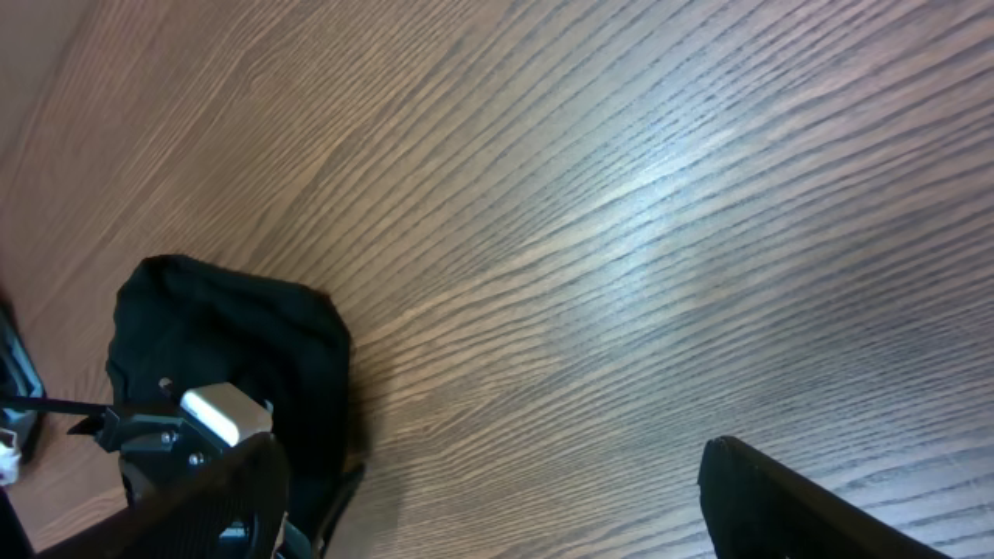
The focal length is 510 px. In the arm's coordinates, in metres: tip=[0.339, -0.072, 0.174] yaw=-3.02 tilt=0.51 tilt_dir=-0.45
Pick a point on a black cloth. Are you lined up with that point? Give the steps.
Black cloth: pixel (215, 325)
Spot straight below the gripper: (646, 293)
Error right in the picture ≈ -0.310 m
Error up in the picture ≈ -0.048 m
Picture right, in the arm's axes = (cos(yaw), sin(yaw)) = (cos(-3.02), sin(-3.02)) = (-0.993, -0.121)
Picture up, in the arm's axes = (-sin(yaw), cos(yaw)) = (0.121, -0.993)
Move = error right × picture right + error up × picture up = -0.310 × (-0.993, -0.121) + (-0.048) × (0.121, -0.993) = (0.302, 0.085) m
Target = tip + move = (0.339, -0.072) + (0.302, 0.085) = (0.641, 0.013) m
Distance to move = √(0.302² + 0.085²) = 0.314 m
Lined up (within 0.02 m)? 0.314 ≥ 0.02, so no
